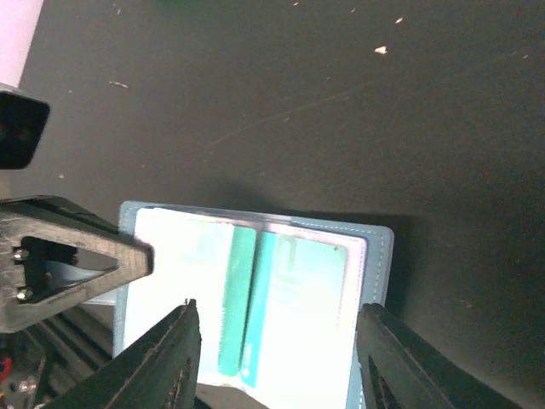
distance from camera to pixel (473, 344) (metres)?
0.137 metres.
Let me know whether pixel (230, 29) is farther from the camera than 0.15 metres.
Yes.
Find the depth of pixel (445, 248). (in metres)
0.149 metres.
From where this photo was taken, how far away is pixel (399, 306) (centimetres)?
15.6 centimetres.
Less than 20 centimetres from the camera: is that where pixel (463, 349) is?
Yes.
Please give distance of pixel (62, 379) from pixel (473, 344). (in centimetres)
33.5 centimetres.
